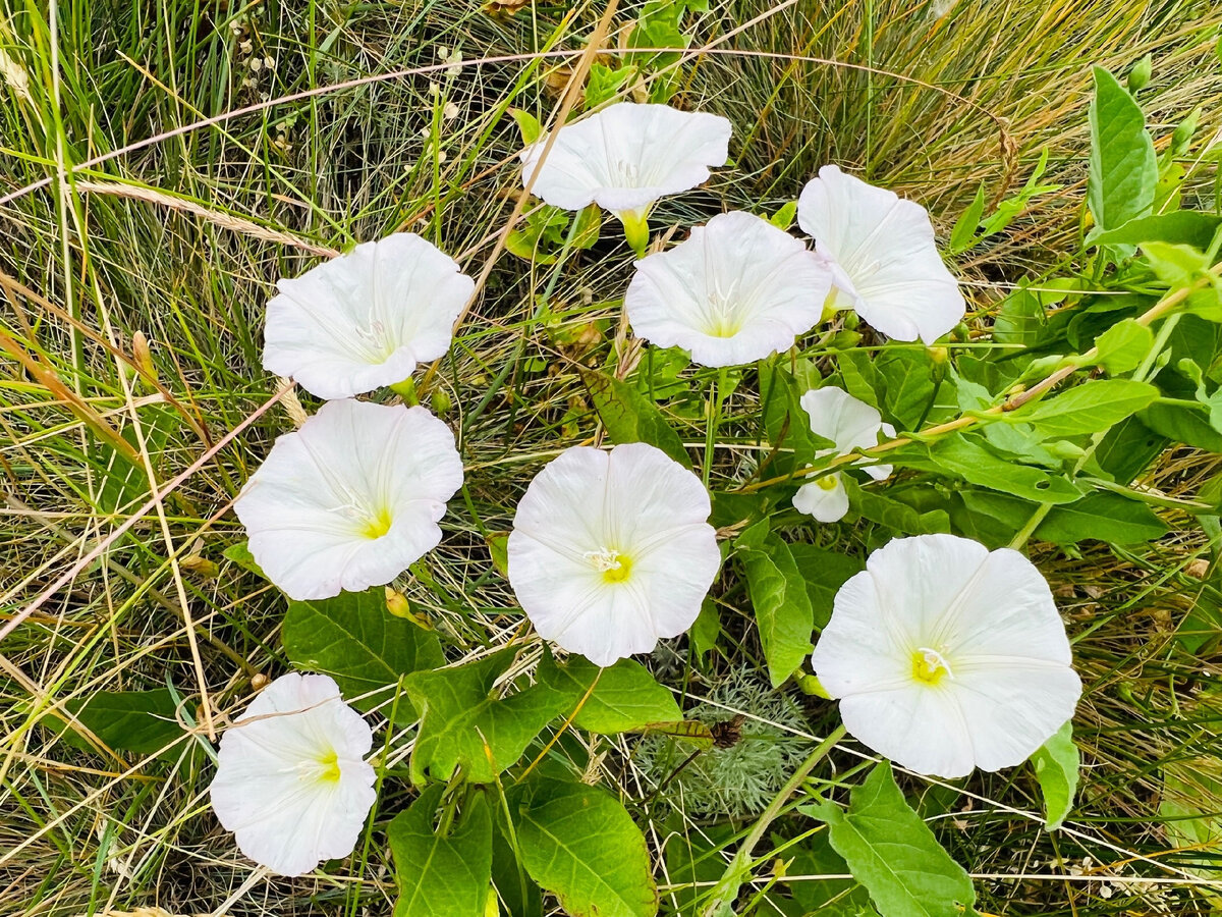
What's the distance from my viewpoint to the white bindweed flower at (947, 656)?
19 cm
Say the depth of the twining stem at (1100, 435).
19 cm
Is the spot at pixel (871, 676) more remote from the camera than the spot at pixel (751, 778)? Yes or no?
no
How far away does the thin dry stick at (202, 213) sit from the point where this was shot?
20 cm
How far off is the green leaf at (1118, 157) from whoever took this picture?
20 cm
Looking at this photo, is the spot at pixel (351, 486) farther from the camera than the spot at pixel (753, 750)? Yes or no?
no
